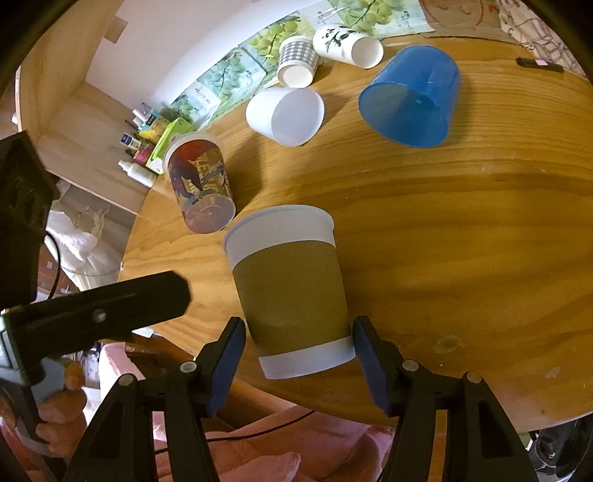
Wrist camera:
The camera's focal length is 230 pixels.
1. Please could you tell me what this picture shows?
It shows a gripper around a brown-banded white cup on a wooden table, with several other cups behind it.
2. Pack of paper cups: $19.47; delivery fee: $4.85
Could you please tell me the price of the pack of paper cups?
$19.47
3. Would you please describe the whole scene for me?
A black gripper is positioned around a white cup with a brown band on a round-edged wooden table. Several other cups, including a blue one and some patterned ones, are spread out behind it. Part of a person's hand and pink clothing can be seen at the lower left, with shelving and small bottles farther back.
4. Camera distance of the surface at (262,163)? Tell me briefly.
247 mm, roughly.
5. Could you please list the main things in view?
Assorted cups, a wooden table, black gripper parts, a hand
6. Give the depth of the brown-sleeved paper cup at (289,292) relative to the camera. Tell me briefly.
Around 104 mm.
